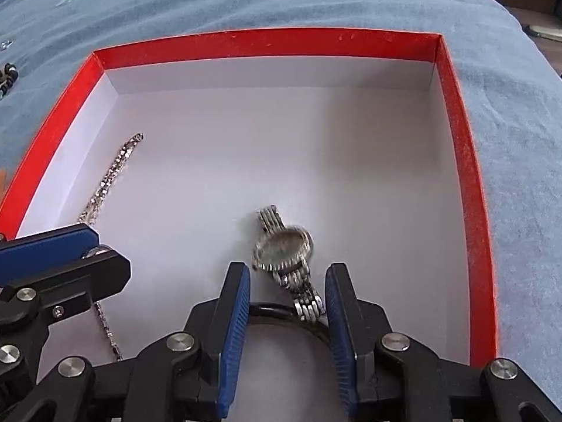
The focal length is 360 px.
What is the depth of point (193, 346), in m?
0.076
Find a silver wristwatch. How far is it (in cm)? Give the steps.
Position in the image: (283, 250)
Edges: (273, 279), (312, 242)
Size in the image = sqrt((312 - 273)**2 + (279 - 242)**2) = 54 px
Real size ~ 2.0 cm
Depth = focal length * real size / size in the image = 360 * 2.0 / 54 = 13.3 cm
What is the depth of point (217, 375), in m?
0.071
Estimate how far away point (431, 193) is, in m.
0.149
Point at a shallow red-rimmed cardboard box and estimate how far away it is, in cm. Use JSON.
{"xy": [342, 128], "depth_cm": 17.9}
